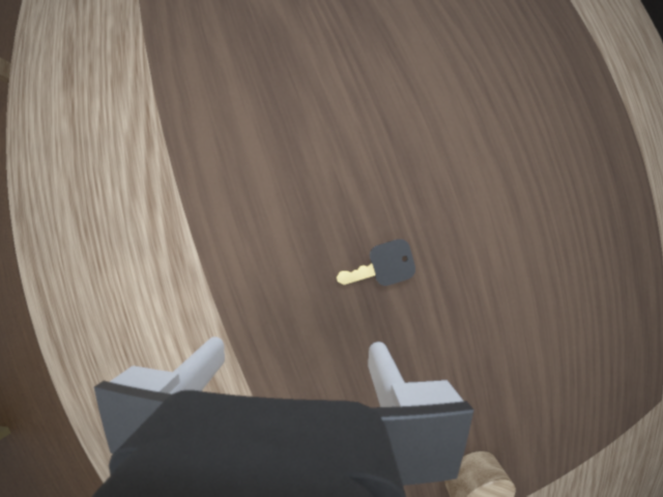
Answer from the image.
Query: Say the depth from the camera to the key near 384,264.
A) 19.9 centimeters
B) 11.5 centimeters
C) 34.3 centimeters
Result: A
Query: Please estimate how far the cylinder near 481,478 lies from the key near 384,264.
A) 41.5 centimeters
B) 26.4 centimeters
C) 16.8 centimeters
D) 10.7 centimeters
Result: C
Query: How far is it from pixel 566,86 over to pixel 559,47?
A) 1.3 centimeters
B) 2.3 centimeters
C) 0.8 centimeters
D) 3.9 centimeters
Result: D
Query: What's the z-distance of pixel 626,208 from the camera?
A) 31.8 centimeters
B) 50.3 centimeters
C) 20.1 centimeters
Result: C
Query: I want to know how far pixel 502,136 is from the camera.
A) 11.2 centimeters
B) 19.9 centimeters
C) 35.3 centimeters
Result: B
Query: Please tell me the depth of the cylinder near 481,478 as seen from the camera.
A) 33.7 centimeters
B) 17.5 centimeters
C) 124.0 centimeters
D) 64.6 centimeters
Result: B
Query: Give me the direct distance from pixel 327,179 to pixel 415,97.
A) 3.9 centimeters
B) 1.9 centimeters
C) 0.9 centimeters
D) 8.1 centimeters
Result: D
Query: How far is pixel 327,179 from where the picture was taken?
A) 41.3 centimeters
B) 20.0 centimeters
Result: B
